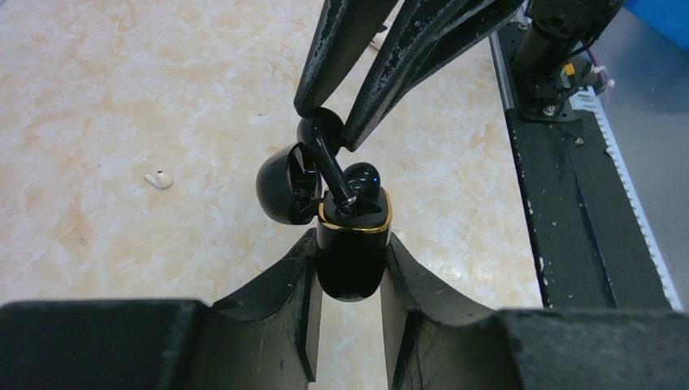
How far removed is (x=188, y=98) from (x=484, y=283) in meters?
0.394

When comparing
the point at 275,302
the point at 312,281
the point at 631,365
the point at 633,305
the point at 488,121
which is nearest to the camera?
the point at 631,365

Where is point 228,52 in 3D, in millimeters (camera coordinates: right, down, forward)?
(-165, -193, 474)

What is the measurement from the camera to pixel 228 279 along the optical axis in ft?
1.048

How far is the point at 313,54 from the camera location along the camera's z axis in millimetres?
97

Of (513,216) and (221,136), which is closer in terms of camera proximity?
(513,216)

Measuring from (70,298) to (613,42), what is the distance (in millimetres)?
759

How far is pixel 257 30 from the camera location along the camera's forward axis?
19.71 inches

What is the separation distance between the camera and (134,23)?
494 millimetres

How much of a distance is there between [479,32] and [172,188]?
0.339 metres

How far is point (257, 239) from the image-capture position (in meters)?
0.341

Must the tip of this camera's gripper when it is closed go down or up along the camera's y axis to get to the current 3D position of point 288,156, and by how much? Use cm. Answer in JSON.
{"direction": "up", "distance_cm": 3.0}

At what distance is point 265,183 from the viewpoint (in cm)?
10.0

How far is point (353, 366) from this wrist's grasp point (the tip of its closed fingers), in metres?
0.187

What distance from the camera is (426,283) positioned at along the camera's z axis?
0.296ft

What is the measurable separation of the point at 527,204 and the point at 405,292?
13.66 inches

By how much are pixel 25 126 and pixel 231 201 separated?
260 mm

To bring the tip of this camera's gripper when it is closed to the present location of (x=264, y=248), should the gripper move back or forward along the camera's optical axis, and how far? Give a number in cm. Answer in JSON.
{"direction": "forward", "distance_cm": 18.7}

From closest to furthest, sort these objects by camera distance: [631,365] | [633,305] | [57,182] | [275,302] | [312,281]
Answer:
[631,365] < [275,302] < [312,281] < [633,305] < [57,182]

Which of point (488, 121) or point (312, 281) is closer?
point (312, 281)

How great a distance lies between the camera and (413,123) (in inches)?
16.90

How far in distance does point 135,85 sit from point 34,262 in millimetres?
231

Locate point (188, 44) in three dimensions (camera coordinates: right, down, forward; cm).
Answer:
(-22.1, -20.7, 47.8)

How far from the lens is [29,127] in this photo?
391mm

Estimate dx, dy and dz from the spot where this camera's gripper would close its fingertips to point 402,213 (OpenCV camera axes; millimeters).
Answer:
(54, 0, 216)

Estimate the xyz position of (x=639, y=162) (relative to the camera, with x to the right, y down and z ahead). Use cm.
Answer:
(34.6, -3.8, 41.5)

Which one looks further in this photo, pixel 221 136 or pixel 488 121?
pixel 488 121
